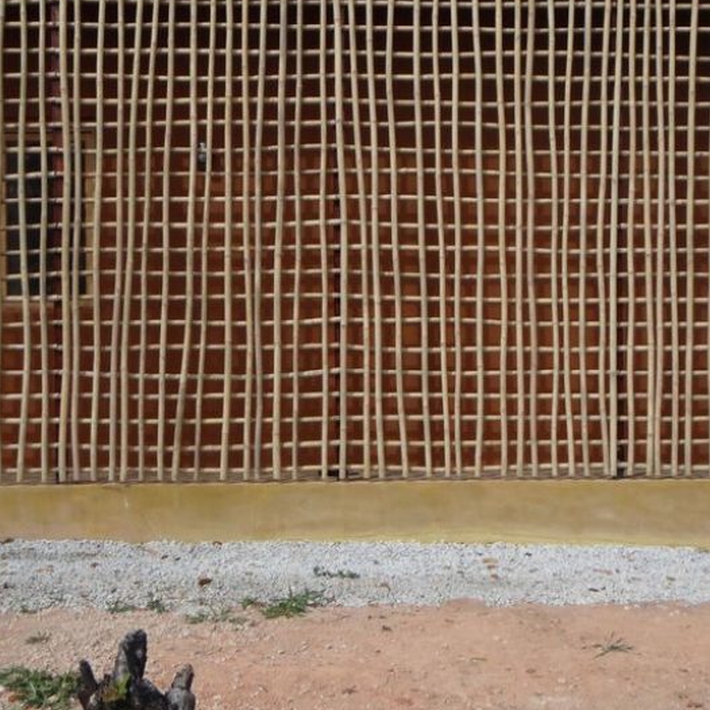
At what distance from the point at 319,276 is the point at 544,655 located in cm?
234

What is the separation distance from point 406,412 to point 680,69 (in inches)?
90.7

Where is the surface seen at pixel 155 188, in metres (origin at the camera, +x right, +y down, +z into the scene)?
(-1.03, -0.86, 5.07)

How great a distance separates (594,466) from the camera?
17.0ft

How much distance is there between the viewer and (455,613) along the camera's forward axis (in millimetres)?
4100

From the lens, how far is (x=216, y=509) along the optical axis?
16.5 feet

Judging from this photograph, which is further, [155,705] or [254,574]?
[254,574]

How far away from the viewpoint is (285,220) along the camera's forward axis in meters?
5.13

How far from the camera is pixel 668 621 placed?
13.4 ft

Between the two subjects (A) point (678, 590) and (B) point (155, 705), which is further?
(A) point (678, 590)

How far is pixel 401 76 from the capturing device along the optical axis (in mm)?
5036

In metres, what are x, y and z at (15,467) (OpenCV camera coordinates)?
(-1.76, 0.58, 5.04)

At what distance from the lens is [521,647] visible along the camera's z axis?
3.70 m

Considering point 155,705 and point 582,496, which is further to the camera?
point 582,496

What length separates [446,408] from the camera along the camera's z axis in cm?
507

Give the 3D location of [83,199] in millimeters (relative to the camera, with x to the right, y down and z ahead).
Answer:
(-1398, -801, 5034)

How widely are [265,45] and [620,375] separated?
250 cm

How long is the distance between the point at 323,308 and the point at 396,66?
132 centimetres

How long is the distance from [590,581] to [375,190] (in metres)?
2.18

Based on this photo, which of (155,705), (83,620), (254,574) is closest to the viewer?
(155,705)

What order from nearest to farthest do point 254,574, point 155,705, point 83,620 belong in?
point 155,705 → point 83,620 → point 254,574

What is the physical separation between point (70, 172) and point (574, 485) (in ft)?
10.00

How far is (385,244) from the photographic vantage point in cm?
508
